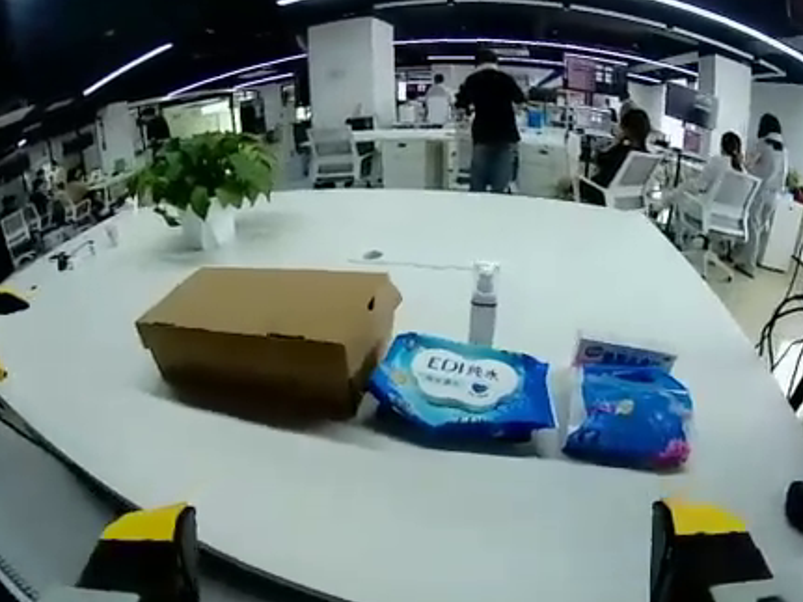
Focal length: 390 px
[request] Loading items starting from the right side of the image, is the potted plant at <200, 177> loaded after or before the blue wet-wipe pack at <457, 390>?
[reply] After
[request] In a swap of the blue wet-wipe pack at <457, 390> and the potted plant at <200, 177>, is the blue wet-wipe pack at <457, 390>'s trip across the image toward the right or left?
[reply] Left
